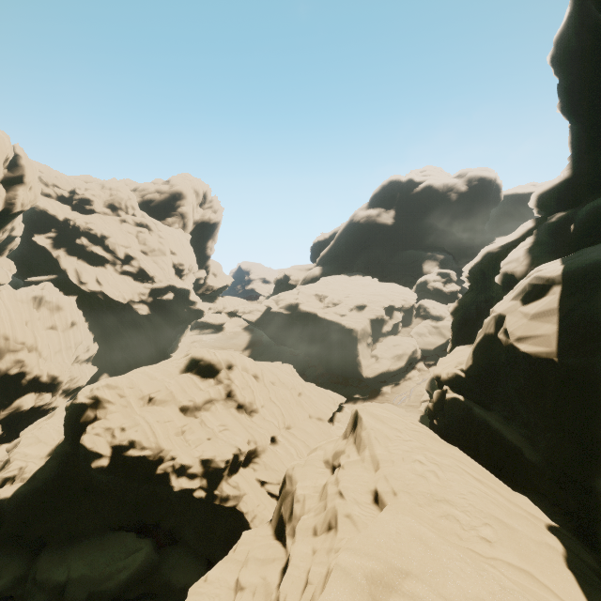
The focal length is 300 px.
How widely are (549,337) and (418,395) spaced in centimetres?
3098

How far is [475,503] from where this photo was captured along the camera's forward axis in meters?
9.08

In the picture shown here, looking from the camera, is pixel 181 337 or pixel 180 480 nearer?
pixel 180 480

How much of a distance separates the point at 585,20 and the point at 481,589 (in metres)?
32.1

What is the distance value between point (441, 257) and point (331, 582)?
2923 inches

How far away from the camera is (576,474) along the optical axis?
11203 millimetres

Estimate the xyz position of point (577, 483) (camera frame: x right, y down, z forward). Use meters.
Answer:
(10.31, 6.81, 11.20)

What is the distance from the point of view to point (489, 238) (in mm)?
78812

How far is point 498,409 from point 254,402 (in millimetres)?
16606

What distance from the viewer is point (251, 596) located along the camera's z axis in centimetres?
959

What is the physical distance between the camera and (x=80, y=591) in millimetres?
16062

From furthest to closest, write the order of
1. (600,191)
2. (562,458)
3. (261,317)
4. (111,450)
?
(261,317) → (600,191) → (111,450) → (562,458)

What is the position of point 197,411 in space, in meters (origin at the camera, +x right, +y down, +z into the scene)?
(-7.24, 7.83, 21.16)

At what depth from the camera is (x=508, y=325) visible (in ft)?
52.3

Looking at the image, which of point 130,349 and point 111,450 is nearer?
point 111,450

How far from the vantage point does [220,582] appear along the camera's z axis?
10727 millimetres

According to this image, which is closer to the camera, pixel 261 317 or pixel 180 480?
pixel 180 480

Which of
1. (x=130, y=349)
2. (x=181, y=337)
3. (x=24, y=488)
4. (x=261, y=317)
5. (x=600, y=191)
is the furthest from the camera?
(x=181, y=337)

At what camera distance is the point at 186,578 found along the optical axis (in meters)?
17.1

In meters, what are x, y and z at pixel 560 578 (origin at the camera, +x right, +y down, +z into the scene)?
(6.44, 6.90, 7.45)

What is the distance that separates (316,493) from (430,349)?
4367cm

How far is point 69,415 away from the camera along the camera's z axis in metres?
17.9

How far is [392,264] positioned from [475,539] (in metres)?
74.1
